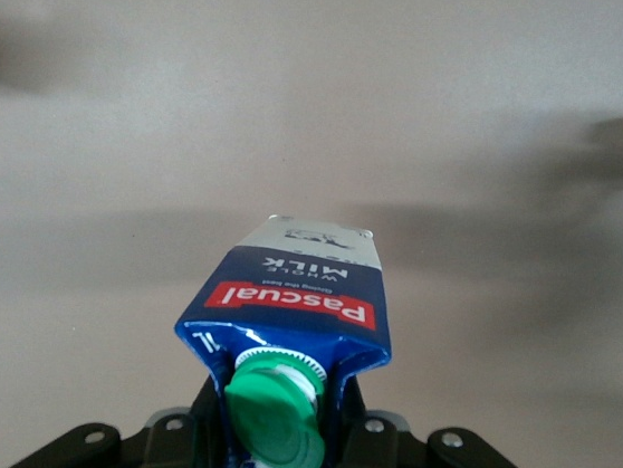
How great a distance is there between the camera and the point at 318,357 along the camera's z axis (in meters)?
0.122

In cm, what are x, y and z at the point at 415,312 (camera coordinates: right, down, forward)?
(13.3, 10.0, 55.0)

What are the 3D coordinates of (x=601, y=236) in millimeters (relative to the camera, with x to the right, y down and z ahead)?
(351, 3, 521)

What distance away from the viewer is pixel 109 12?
1.558 feet

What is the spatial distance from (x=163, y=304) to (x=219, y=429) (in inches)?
17.71

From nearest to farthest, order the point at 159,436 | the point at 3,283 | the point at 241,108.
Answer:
the point at 159,436 < the point at 241,108 < the point at 3,283

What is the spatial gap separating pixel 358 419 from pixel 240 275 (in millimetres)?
62

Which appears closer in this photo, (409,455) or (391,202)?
(409,455)

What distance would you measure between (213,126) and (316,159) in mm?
124

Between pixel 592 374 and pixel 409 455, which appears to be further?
pixel 592 374

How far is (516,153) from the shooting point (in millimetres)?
500

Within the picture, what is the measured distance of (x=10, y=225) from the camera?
0.534 meters

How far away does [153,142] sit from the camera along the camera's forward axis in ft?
1.662

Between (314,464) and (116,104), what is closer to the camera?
(314,464)

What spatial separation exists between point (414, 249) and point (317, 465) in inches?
16.95

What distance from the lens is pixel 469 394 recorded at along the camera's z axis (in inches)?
22.71

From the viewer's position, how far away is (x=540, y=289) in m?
0.539

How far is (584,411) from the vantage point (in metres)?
0.580

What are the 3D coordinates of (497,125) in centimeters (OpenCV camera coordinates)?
(21.2, -12.4, 49.4)

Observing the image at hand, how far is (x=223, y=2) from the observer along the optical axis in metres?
0.470

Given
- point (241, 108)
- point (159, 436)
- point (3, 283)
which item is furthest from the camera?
point (3, 283)

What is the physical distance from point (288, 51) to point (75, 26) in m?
0.238

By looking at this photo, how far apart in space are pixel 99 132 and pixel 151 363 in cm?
30.3
